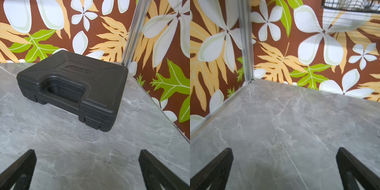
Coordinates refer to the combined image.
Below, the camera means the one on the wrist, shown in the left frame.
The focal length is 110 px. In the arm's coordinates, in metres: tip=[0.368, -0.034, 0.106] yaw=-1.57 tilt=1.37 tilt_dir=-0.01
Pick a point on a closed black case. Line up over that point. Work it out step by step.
Closed black case: at (75, 89)
Going straight down, the gripper lands at: (82, 188)
Gap right in the picture ≈ -0.024 m
Gap up in the picture ≈ 0.145 m
Picture right, in the arm's axes = (cos(yaw), sin(yaw)) = (cos(-1.57), sin(-1.57)) = (0.001, -1.000)
Picture up, in the arm's axes = (-sin(yaw), cos(yaw)) = (1.000, 0.001)
Move = gap right × picture right + gap up × picture up = -0.024 × (0.001, -1.000) + 0.145 × (1.000, 0.001) = (0.145, 0.024) m
Goal = tip + move = (0.368, -0.034) + (0.145, 0.024) = (0.513, -0.010) m
Distance to move = √(0.145² + 0.024²) = 0.147 m
Lined up already (within 0.02 m)? 0.147 ≥ 0.02, so no
